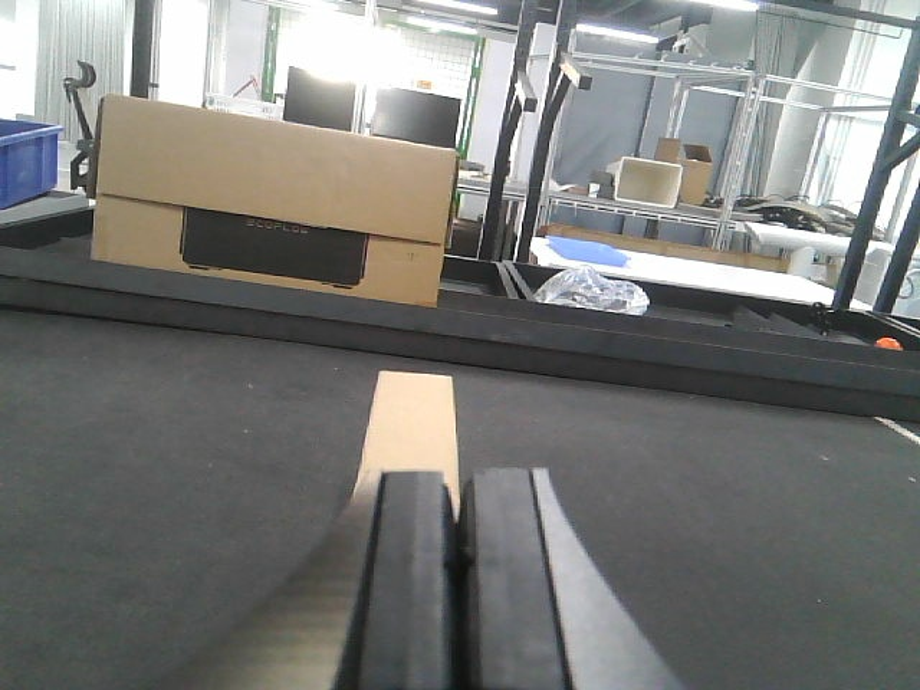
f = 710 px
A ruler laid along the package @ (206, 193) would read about 47 centimeters.
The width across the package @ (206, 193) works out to 22 centimeters.
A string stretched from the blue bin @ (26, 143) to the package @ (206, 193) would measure 109 centimeters.
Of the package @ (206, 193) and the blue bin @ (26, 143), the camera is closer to the package.
